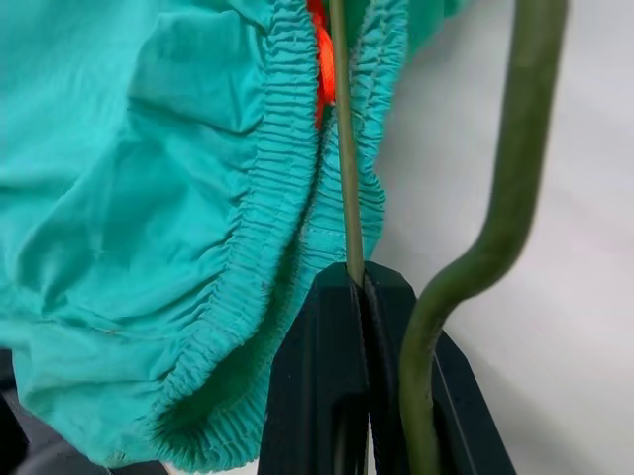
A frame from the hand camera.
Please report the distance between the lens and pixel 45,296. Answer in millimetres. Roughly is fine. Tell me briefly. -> 121 mm or so.
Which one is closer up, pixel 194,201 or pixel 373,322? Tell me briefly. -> Pixel 373,322 is closest.
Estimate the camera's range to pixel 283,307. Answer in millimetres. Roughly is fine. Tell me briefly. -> It's roughly 99 mm from the lens.
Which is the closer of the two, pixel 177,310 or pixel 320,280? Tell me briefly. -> Pixel 320,280, it seems.
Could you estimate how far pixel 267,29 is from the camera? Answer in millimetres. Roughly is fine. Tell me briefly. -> Maybe 100 mm.
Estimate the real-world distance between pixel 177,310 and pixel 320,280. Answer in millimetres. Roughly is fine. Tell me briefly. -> That's roughly 46 mm.
